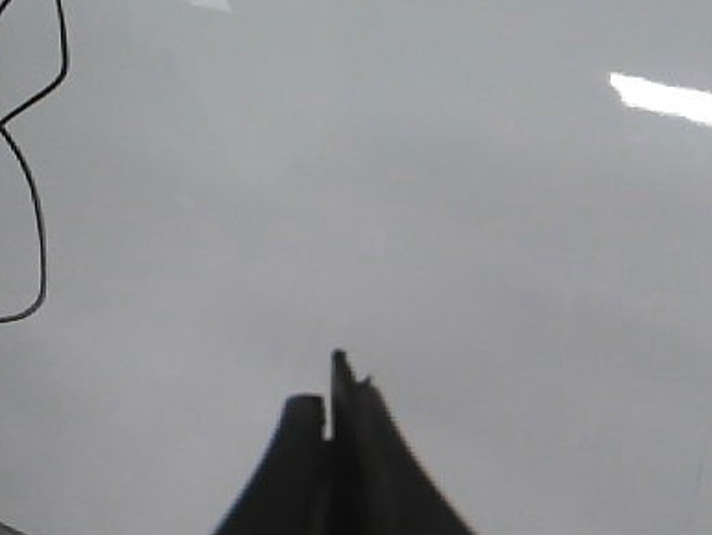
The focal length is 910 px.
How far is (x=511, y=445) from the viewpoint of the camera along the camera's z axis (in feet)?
1.20

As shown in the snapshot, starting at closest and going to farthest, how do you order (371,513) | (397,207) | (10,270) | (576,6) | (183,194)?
(371,513)
(576,6)
(397,207)
(183,194)
(10,270)

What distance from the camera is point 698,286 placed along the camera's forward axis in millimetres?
339

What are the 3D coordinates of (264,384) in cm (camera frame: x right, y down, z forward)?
(-4.0, 5.1, 40.2)

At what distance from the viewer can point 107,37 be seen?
41.3cm

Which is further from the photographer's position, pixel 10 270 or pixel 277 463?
pixel 10 270

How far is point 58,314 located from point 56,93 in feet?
0.35

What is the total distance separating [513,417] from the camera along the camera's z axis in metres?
0.36

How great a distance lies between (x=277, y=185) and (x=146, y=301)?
3.42 inches

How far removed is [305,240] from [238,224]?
33 mm

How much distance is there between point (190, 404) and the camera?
41.8 centimetres

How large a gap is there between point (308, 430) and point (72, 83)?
14.23 inches

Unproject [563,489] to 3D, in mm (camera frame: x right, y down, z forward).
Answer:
(80, 85, 362)

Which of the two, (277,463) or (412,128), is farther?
(412,128)

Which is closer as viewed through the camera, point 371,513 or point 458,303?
point 371,513

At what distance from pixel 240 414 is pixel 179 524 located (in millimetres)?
66

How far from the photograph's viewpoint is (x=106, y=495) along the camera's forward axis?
444mm

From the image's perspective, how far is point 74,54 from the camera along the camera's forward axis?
42.0cm

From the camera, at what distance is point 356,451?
0.10 meters

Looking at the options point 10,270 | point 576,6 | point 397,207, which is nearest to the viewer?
point 576,6

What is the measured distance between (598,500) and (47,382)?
262mm

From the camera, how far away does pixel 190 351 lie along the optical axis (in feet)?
1.36

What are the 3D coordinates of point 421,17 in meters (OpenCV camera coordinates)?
(0.026, -0.100, 0.361)
